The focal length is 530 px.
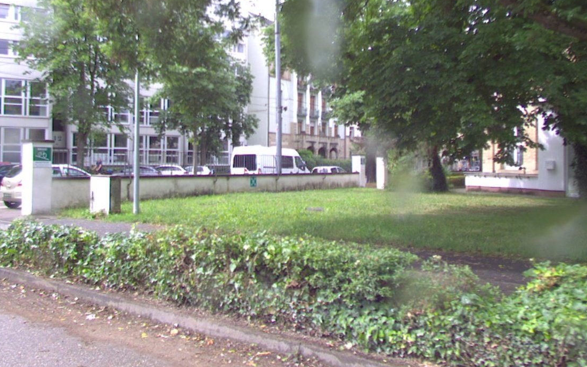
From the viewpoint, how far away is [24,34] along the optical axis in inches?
1484

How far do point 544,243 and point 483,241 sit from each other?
0.82m

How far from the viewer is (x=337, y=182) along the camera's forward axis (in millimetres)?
26304

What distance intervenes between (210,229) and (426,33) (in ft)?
22.0

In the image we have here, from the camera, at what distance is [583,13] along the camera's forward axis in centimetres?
789

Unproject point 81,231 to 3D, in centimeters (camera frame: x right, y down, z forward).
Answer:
(-400, 88, 989)

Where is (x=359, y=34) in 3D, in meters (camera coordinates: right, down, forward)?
(1.89, -4.15, 15.16)

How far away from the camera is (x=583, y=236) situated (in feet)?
25.9

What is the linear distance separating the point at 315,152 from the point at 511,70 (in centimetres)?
6021

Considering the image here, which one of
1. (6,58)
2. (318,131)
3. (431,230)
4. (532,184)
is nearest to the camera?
(431,230)

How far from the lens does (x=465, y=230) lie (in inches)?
358

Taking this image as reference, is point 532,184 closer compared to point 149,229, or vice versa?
point 149,229

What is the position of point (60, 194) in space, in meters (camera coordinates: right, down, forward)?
(-6.15, 0.29, 13.79)

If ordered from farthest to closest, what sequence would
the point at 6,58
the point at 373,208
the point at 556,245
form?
the point at 6,58 > the point at 373,208 > the point at 556,245

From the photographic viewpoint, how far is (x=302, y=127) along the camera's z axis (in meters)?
71.7

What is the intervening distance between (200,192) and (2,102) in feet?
99.1

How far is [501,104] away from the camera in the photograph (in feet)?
37.3

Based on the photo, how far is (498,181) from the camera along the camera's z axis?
24.3 meters

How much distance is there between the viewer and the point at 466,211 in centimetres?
1302

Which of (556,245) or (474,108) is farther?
(474,108)

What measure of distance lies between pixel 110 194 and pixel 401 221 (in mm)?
6611

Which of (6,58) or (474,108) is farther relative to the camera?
(6,58)

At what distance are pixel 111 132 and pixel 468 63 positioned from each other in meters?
40.6
